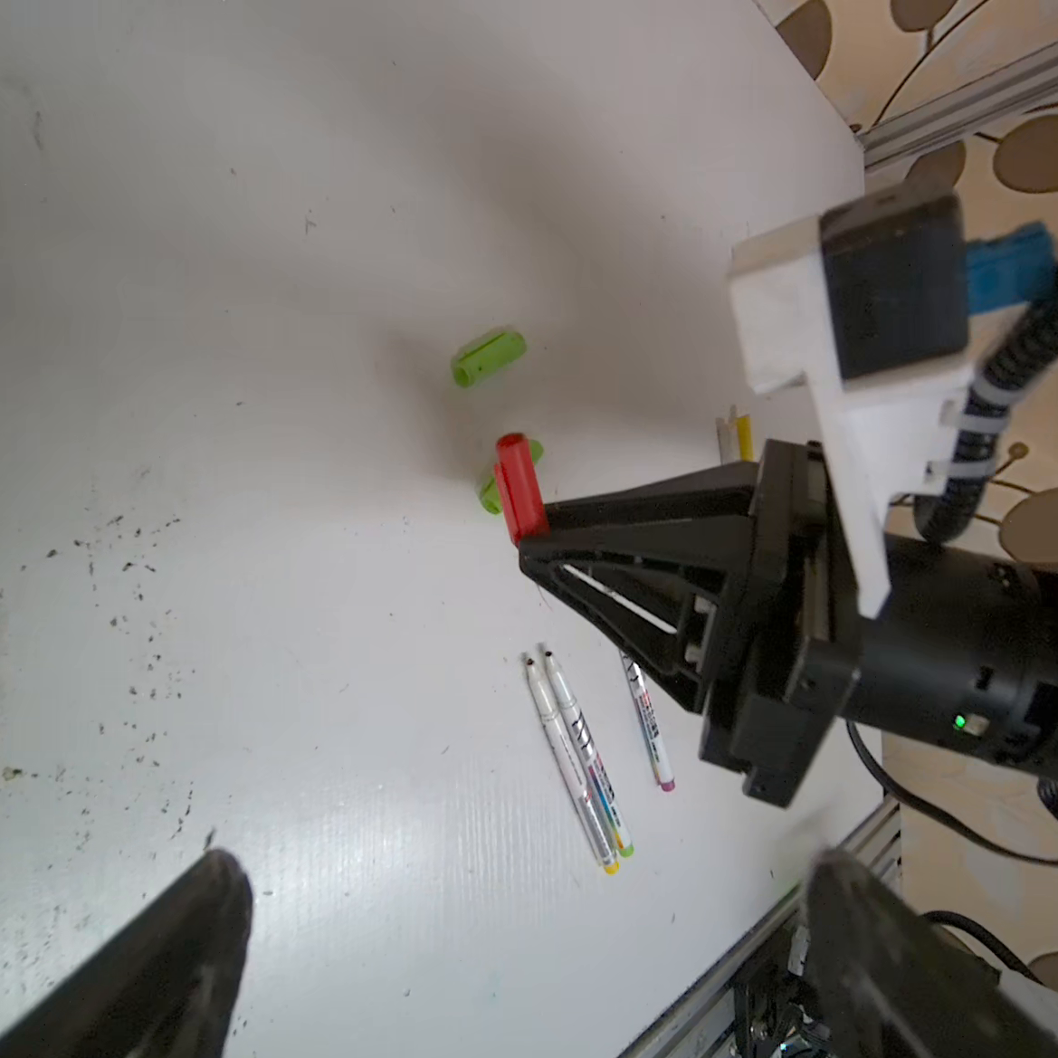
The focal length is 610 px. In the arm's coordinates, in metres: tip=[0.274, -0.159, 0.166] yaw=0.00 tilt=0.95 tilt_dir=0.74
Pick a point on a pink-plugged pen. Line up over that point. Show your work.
Pink-plugged pen: pixel (651, 730)
Spot straight below the gripper: (208, 743)
Error right in the picture ≈ 0.244 m
Error up in the picture ≈ -0.027 m, ignoring height (the point only appears above the landing spot because of the viewpoint)
Picture right, in the arm's axes = (cos(yaw), sin(yaw)) = (cos(0.00), sin(0.00)) = (1.000, 0.000)
Picture up, in the arm's axes = (-sin(yaw), cos(yaw)) = (0.000, 1.000)
Move = error right × picture right + error up × picture up = 0.244 × (1.000, 0.000) + (-0.027) × (0.000, 1.000) = (0.244, -0.027) m
New position = tip + move = (0.274, -0.159) + (0.244, -0.027) = (0.518, -0.186) m
Distance to move = √(0.244² + (-0.027)²) = 0.245 m
Lined up to begin with (within 0.02 m)? 0.245 ≥ 0.02, so no
